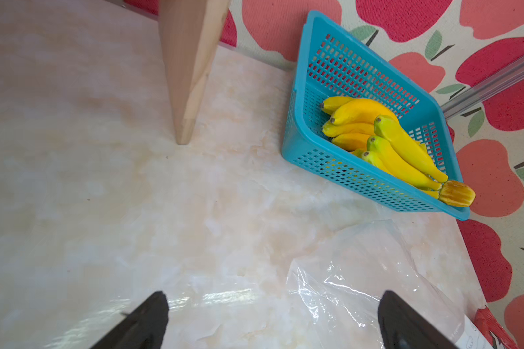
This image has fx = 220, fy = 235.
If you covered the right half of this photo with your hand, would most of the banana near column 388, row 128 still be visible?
no
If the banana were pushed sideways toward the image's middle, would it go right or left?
left
